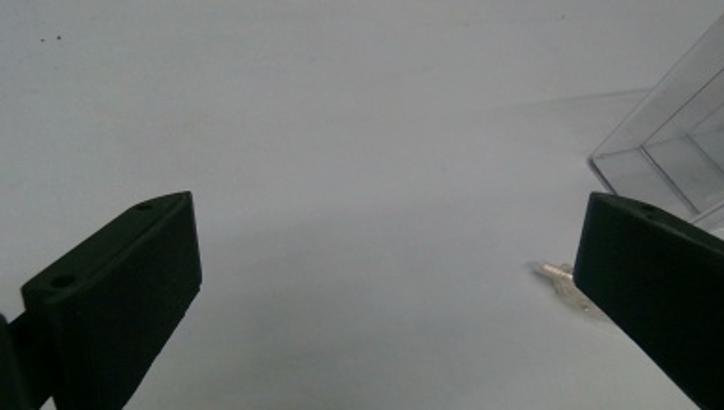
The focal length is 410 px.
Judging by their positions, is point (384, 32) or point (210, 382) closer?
point (210, 382)

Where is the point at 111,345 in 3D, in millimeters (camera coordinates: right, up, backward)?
(-39, -22, -63)

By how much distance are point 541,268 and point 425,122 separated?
100 millimetres

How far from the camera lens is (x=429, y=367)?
0.520 feet

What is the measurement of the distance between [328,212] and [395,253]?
0.04 metres

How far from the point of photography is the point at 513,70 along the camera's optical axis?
273 millimetres

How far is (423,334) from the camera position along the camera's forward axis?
0.543 ft

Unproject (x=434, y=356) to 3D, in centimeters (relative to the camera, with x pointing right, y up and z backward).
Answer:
(2.9, -6.0, -16.1)

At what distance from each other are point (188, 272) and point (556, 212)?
18.7cm

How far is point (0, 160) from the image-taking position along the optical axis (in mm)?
179

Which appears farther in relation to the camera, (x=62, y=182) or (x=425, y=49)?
(x=425, y=49)

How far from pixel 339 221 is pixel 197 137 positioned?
0.276 ft

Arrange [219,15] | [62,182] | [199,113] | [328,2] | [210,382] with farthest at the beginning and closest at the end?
[328,2]
[219,15]
[199,113]
[62,182]
[210,382]

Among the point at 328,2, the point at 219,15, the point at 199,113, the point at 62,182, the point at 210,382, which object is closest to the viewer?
the point at 210,382

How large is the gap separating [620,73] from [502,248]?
0.19 meters

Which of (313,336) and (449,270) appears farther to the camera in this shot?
(449,270)

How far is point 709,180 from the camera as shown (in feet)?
0.80

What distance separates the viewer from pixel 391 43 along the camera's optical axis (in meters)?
0.27

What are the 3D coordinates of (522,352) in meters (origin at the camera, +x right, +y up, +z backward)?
(0.067, -0.061, -0.167)

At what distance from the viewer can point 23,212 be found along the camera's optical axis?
168mm

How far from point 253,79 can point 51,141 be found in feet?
0.34

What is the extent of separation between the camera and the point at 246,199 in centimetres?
18.7

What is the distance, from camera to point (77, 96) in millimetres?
205
